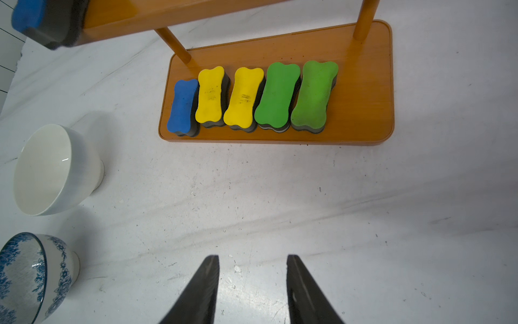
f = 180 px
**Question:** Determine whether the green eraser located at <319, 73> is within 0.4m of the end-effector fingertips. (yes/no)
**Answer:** yes

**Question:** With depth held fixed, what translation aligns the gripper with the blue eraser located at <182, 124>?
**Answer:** left by 0.093m, then up by 0.023m

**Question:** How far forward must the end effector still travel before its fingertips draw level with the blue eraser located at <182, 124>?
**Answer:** 0.170m

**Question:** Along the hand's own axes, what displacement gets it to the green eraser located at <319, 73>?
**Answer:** right by 0.070m, then up by 0.080m, then forward by 0.151m

